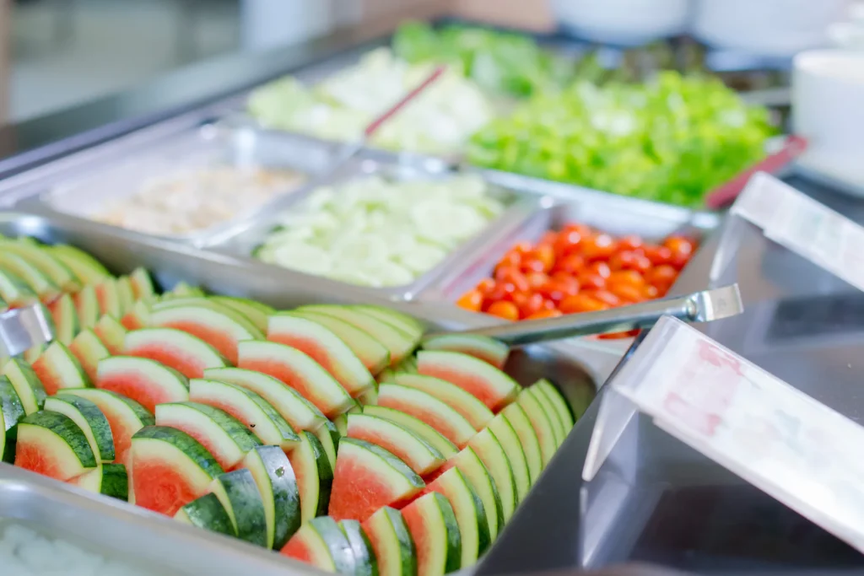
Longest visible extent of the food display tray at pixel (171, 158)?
0.288 m

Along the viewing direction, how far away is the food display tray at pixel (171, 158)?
1.224 m

